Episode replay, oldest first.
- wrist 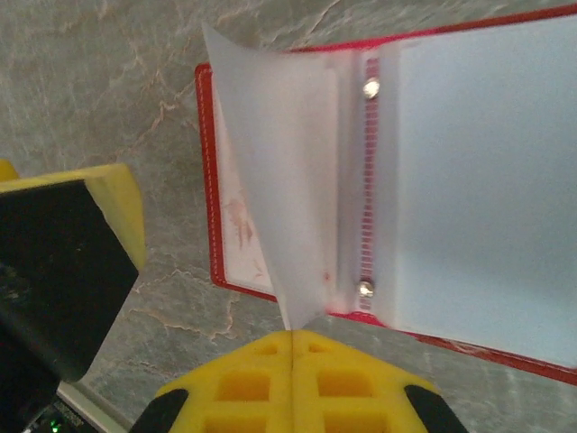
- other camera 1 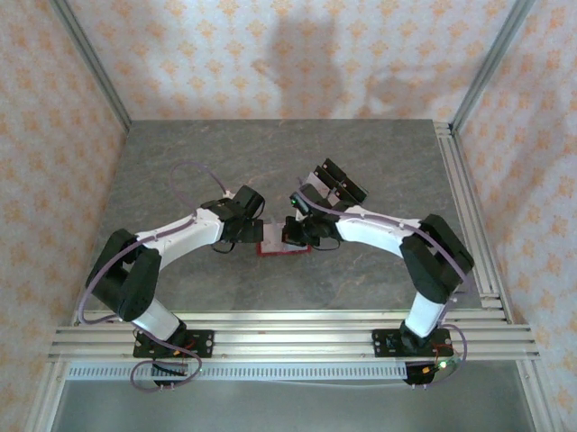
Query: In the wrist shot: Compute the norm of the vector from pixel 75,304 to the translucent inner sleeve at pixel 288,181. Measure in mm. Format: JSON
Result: {"answer_mm": 76}
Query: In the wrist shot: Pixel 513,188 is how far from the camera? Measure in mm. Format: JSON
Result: {"answer_mm": 105}
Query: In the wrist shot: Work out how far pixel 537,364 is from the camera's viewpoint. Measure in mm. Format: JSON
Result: {"answer_mm": 112}
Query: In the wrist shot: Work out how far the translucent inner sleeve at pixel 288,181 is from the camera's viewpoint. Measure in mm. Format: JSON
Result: {"answer_mm": 126}
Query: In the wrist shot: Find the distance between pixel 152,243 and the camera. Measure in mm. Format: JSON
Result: {"answer_mm": 211}
